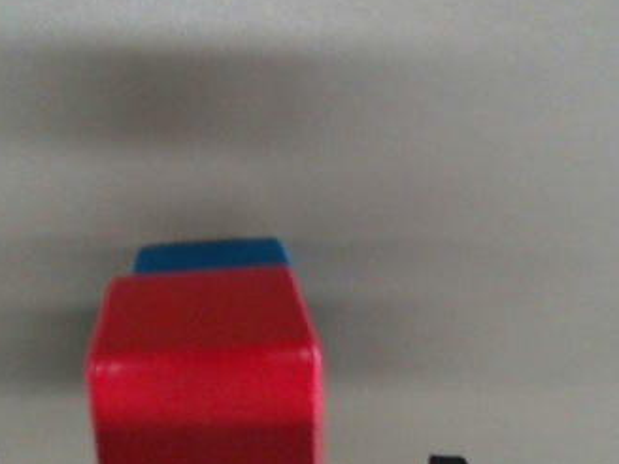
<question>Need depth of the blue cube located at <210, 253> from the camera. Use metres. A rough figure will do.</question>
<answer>~0.24 m</answer>
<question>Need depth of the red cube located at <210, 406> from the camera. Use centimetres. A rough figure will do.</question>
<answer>~16 cm</answer>
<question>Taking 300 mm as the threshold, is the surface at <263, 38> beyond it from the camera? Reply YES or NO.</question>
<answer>NO</answer>
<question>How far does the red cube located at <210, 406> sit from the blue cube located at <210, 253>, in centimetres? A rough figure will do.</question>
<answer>~9 cm</answer>
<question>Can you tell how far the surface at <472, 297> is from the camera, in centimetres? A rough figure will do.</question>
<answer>~27 cm</answer>
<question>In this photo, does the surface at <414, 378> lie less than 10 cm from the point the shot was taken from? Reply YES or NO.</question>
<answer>NO</answer>
